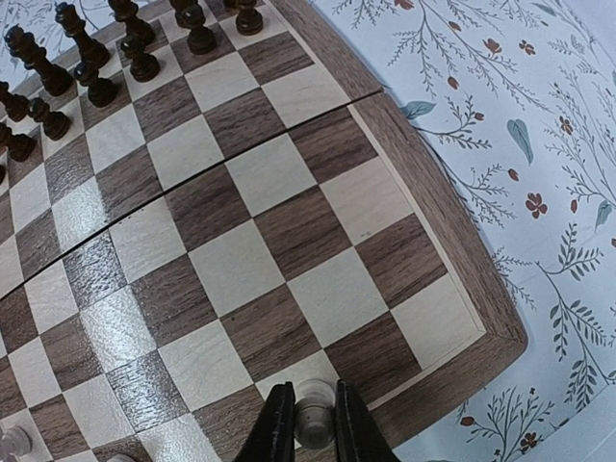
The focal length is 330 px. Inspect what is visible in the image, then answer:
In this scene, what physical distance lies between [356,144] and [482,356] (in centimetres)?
10.9

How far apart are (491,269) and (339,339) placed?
0.074 metres

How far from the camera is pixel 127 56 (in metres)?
0.131

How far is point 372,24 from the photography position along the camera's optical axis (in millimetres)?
193

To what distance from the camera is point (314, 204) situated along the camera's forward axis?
0.442ft

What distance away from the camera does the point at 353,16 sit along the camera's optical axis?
19.4cm

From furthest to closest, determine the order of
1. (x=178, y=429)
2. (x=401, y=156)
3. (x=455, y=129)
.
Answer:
1. (x=455, y=129)
2. (x=401, y=156)
3. (x=178, y=429)

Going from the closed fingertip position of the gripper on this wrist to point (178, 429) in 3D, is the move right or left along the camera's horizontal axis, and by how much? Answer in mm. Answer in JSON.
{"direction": "left", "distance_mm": 56}

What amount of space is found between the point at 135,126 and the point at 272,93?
7.0 cm

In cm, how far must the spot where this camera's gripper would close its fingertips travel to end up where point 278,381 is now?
3.0

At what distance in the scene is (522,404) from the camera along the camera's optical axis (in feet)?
0.456

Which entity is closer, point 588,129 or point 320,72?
point 320,72

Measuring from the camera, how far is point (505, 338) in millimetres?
124

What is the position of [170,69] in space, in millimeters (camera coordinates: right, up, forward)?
(-74, 84, 150)

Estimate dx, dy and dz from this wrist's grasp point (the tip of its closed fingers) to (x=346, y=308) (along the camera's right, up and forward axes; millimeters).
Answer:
(13, 21, 33)

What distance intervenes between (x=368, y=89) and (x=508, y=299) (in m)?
0.120

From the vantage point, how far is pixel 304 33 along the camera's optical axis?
6.19 inches

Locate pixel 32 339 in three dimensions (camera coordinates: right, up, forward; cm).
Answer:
(-13.7, -5.5, 11.5)

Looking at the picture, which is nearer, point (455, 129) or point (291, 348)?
point (291, 348)

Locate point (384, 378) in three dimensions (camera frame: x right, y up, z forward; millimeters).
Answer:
(30, -60, 120)

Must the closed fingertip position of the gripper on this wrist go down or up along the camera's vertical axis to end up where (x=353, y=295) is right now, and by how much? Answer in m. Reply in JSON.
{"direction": "up", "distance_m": 0.026}

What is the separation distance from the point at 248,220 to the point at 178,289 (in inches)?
1.59

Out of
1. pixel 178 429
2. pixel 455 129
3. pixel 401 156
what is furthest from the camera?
pixel 455 129

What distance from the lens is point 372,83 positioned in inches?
5.90

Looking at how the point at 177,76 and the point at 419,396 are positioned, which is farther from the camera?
the point at 177,76

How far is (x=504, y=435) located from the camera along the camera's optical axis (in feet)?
0.442

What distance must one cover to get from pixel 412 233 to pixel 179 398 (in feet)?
0.391
